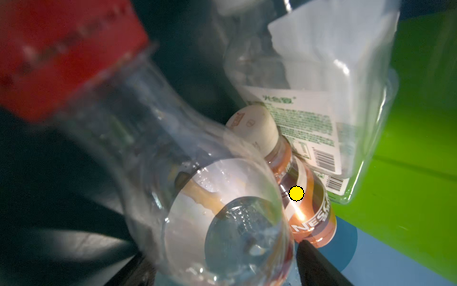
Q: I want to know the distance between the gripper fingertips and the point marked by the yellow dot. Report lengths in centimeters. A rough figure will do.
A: 6
